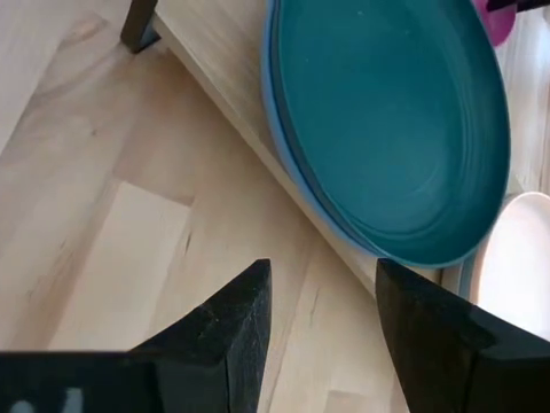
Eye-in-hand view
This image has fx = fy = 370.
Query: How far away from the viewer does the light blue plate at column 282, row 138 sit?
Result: 16.3 centimeters
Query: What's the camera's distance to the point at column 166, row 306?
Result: 20.9 centimeters
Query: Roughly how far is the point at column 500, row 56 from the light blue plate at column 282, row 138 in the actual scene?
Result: 40.3 centimeters
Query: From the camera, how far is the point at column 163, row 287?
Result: 20.9 centimeters
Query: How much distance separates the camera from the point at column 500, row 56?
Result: 42.7 centimeters
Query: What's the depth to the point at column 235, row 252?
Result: 23.4 centimeters
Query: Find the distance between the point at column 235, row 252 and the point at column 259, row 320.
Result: 15.2 centimeters
